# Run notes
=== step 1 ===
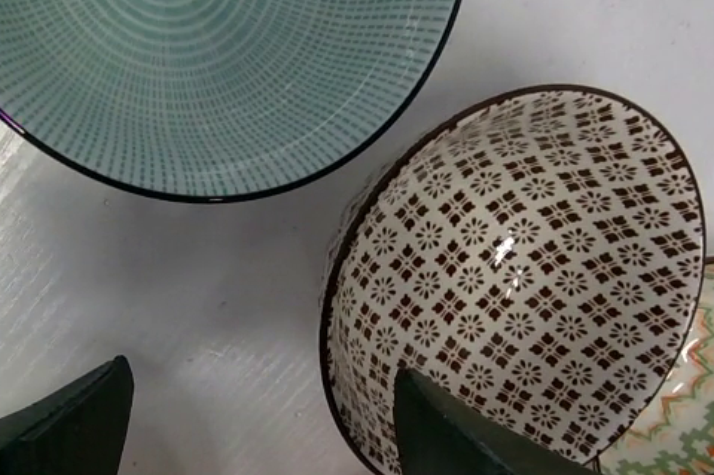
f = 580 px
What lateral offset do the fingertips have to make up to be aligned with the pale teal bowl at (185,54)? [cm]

2.1 centimeters to the left

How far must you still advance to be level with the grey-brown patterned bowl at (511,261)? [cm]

Around 5.4 centimeters

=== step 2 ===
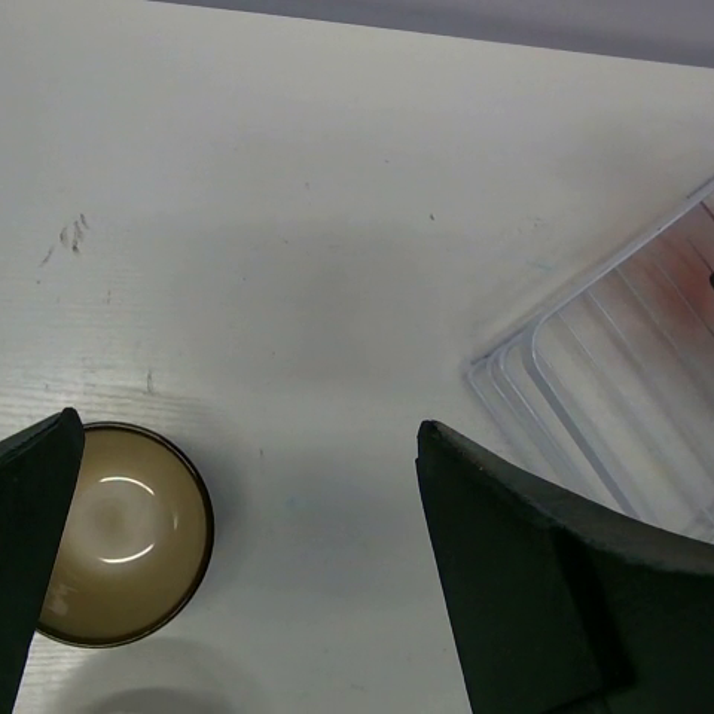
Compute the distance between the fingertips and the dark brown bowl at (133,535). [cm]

Around 22.7 centimeters

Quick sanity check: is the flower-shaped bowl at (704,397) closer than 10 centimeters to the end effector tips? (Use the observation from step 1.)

Nope

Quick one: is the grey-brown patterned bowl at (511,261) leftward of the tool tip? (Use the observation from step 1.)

Nope

